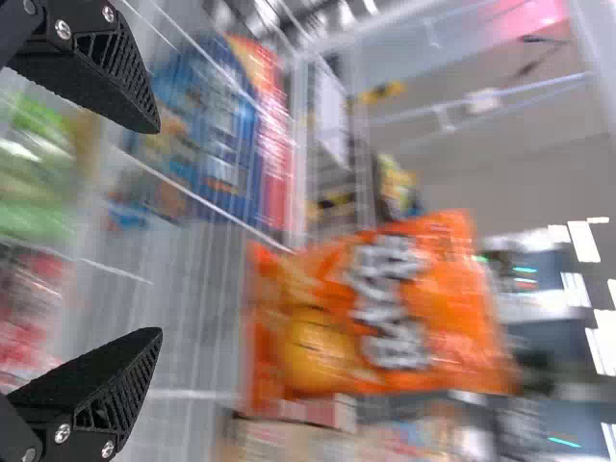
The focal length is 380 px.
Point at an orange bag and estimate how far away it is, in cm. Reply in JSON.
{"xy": [381, 310], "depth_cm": 32.6}
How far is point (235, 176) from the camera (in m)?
0.47
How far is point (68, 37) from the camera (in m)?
0.10
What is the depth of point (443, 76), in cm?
198.1
